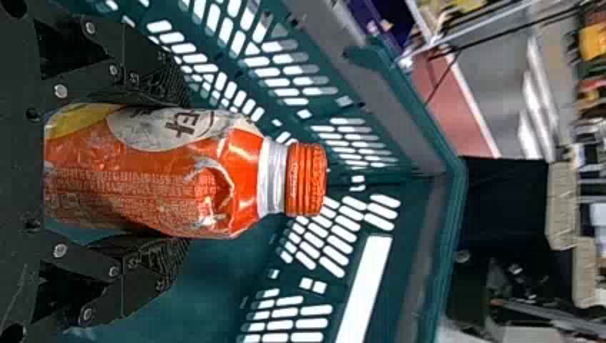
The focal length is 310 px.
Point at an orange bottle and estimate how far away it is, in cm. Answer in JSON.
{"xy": [150, 172], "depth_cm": 14.5}
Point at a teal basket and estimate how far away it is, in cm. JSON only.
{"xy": [453, 215], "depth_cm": 28.6}
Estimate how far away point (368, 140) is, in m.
0.320
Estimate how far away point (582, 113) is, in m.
3.887
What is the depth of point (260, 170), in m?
0.159
